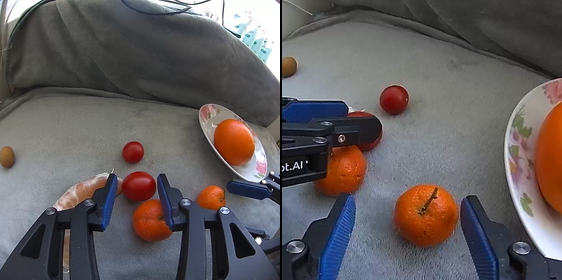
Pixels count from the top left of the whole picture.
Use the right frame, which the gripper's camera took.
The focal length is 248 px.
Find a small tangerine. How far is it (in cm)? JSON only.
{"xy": [426, 215], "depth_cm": 12.5}
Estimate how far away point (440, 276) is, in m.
0.125
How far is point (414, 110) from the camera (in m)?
0.216
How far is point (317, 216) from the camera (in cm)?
15.9
